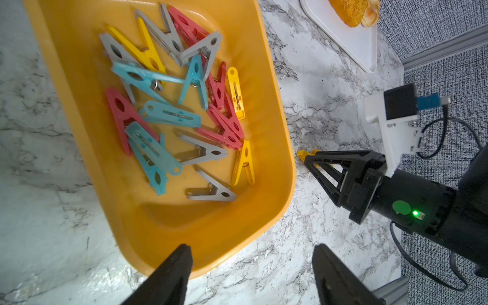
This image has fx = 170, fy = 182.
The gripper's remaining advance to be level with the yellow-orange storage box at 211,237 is five centimetres.
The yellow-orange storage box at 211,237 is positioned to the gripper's left.
